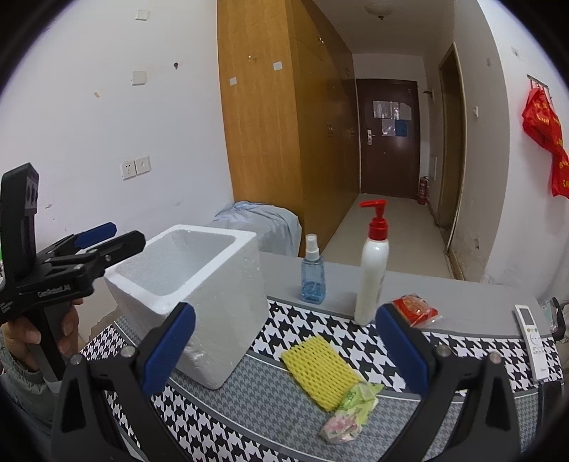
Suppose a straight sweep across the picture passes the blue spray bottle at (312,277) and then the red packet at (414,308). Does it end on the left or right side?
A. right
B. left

A

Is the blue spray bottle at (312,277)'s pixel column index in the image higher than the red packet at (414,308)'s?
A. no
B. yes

A

